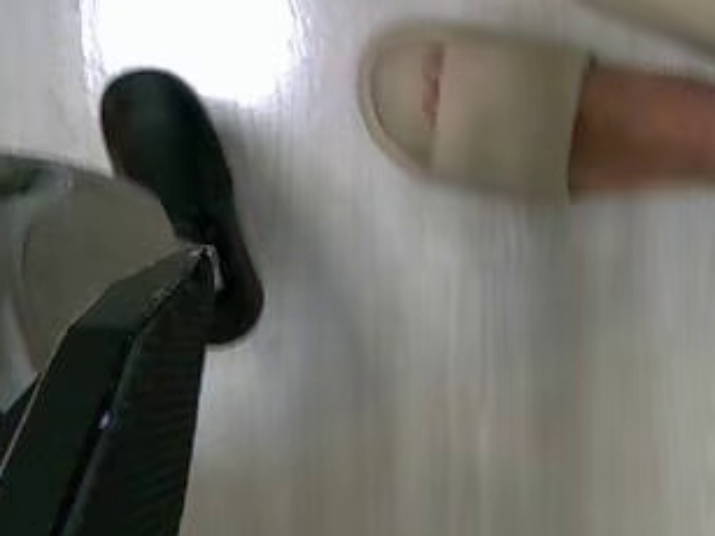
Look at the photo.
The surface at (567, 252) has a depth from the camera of 67.8 centimeters.
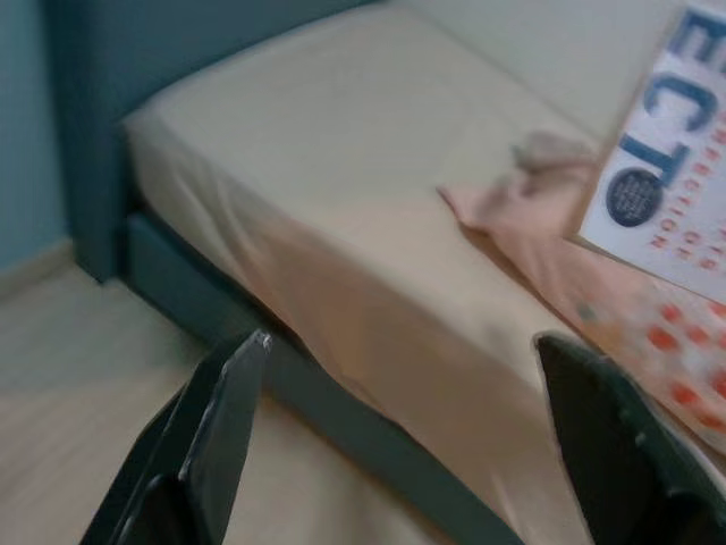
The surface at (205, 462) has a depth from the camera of 7.1 centimeters.
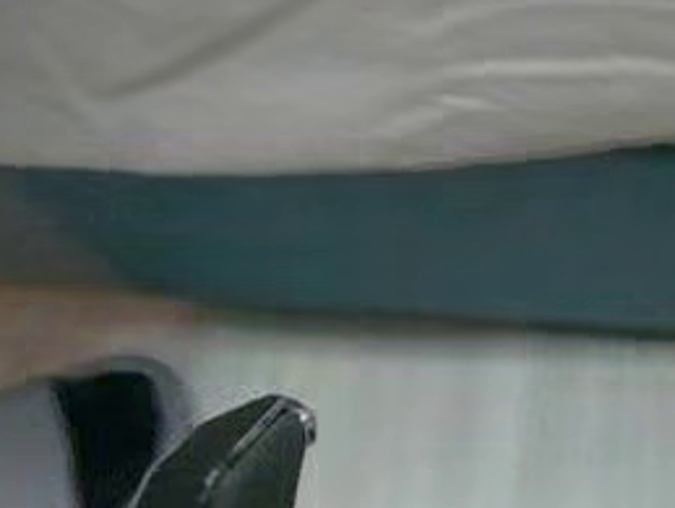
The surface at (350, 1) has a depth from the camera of 36.9 centimeters.
